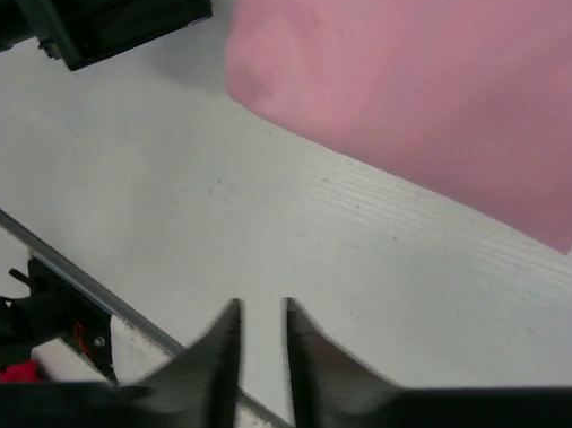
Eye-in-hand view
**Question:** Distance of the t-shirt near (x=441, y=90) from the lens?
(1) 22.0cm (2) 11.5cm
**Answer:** (1) 22.0cm

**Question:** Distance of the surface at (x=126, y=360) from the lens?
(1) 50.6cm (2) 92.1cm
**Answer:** (1) 50.6cm

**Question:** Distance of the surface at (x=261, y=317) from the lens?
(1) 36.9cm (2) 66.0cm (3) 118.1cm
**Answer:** (1) 36.9cm

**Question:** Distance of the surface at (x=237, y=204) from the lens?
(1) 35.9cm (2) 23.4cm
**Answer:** (1) 35.9cm

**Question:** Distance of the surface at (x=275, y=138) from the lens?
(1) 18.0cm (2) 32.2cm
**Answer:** (2) 32.2cm

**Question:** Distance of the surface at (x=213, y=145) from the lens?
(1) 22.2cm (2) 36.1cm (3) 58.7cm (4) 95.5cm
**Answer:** (2) 36.1cm

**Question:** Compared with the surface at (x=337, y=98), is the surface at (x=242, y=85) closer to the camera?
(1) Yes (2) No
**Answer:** (2) No

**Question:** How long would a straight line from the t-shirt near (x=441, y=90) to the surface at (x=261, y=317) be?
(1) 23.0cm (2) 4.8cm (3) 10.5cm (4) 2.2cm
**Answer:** (1) 23.0cm

